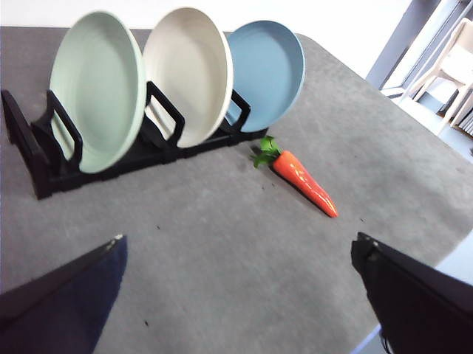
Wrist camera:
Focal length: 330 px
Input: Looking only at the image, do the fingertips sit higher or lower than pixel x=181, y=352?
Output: higher
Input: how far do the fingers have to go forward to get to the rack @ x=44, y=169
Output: approximately 259 mm
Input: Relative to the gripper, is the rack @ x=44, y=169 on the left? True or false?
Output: true
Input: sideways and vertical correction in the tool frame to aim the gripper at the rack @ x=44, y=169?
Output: left: 231 mm and down: 58 mm
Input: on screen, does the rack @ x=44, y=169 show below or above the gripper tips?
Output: above
